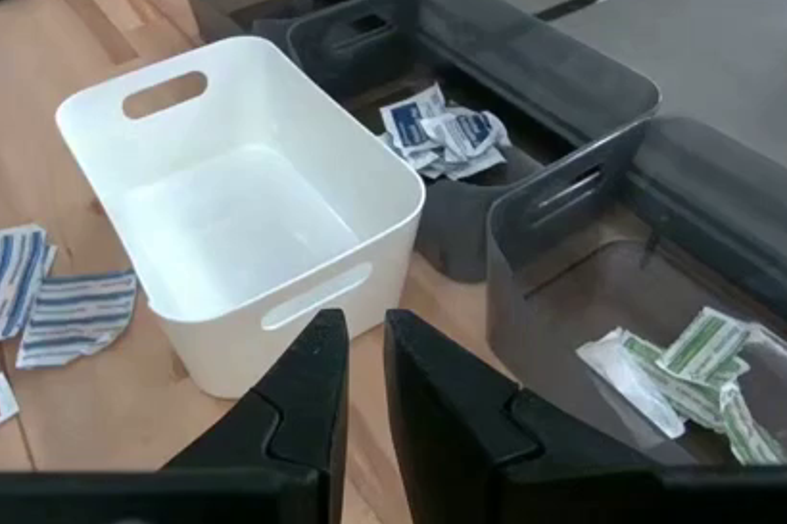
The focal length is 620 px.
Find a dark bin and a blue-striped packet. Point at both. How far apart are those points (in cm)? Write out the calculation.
Dark bin: pixel (665, 227), depth ≈ 35.1 cm
Blue-striped packet: pixel (85, 304), depth ≈ 35.7 cm
Difference in the image plane ≈ 33.4 cm
Depth difference = 35.7 − 35.1 = 0.6 cm
Straight-line distance = √(difference in the image plane² + depth difference²) = √(33.4² + 0.6²) = 33.4 cm
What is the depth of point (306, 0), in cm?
59.1
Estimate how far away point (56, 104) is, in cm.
50.4
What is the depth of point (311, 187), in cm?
41.1
